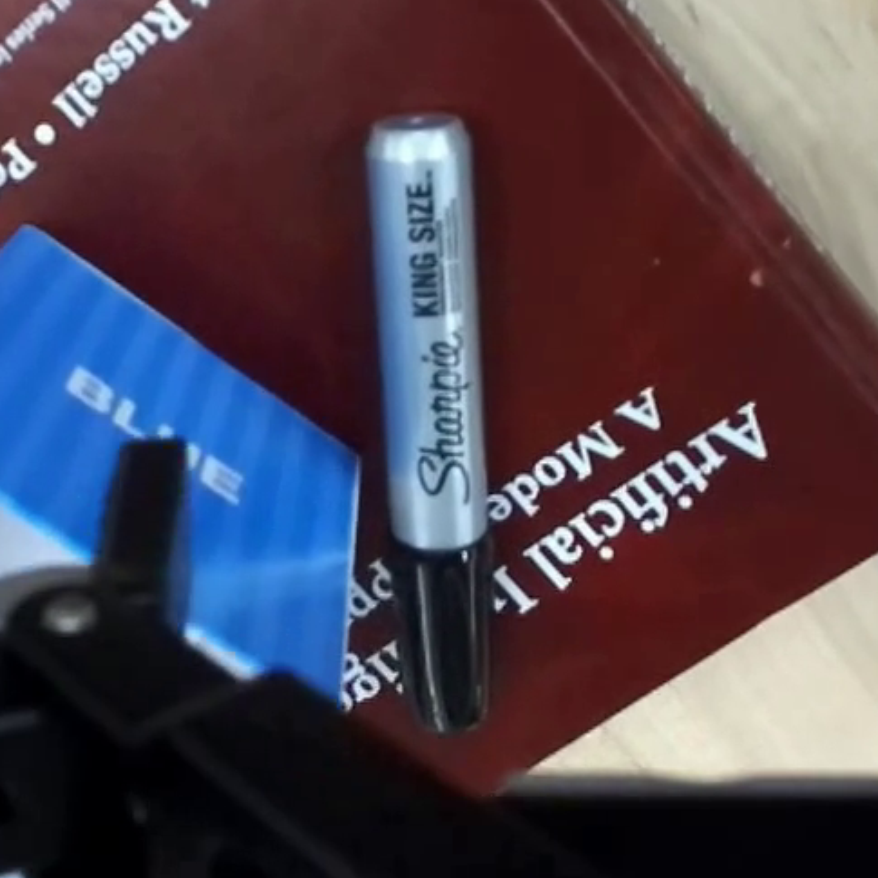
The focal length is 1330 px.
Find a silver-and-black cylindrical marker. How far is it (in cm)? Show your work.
Pixel: (417, 151)
Endpoints: (386, 426), (482, 421)
Size in pixels = sqrt((482 - 386)^2 + (426 - 421)^2) = 96 px
Real size: about 2.0 cm
Distance = focal length * real size / size in pixels = 1330 * 2.0 / 96 = 27.7 cm
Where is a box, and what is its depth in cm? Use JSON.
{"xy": [47, 372], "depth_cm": 24.2}
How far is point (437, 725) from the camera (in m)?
0.300
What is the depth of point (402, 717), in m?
0.322
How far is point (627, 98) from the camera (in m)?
0.262
